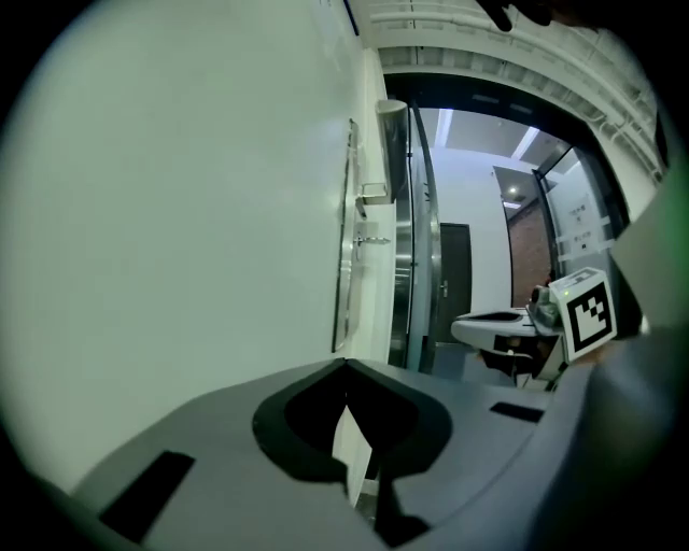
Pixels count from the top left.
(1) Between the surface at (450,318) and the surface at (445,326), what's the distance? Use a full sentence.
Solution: The actual distance between the surface at (450,318) and the surface at (445,326) is close to 0.188 metres.
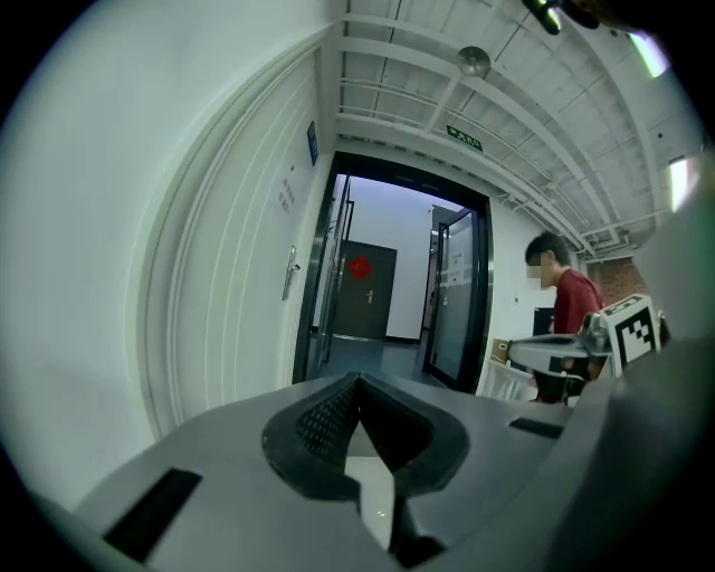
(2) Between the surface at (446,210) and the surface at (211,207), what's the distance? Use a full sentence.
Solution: The actual distance between the surface at (446,210) and the surface at (211,207) is close to 5.791 metres.
